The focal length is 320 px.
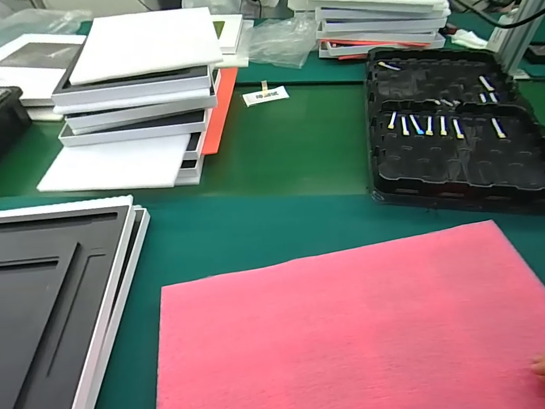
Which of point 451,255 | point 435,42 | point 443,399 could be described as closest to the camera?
point 443,399

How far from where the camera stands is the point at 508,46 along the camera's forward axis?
0.71 metres

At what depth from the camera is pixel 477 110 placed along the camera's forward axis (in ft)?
2.01

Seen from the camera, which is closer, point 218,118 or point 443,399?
point 443,399

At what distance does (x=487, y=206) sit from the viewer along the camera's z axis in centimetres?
47.5

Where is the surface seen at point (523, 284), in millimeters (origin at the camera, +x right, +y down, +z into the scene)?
(319, 101, 385)

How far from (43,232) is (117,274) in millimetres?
138

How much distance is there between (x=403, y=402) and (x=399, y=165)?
0.34 metres

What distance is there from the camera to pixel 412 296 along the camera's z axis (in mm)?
396

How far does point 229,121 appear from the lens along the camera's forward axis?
0.75 m

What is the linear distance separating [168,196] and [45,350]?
0.30m

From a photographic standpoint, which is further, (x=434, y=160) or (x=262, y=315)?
(x=434, y=160)

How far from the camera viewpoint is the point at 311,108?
88.3cm

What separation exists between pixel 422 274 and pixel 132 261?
40.5 centimetres

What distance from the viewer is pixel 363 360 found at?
0.35 meters

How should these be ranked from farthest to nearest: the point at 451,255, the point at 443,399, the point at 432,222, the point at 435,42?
the point at 435,42 > the point at 432,222 > the point at 451,255 > the point at 443,399

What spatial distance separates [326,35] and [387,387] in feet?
2.67

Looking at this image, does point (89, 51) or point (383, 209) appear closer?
point (383, 209)

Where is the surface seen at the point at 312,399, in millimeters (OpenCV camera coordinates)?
(43, 208, 337)

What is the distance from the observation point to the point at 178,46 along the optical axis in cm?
58.2

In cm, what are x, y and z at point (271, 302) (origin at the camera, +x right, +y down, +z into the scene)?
(-0.1, 12.3, 40.0)

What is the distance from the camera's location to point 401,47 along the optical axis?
77.6 cm

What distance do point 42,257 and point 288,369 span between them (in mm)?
343
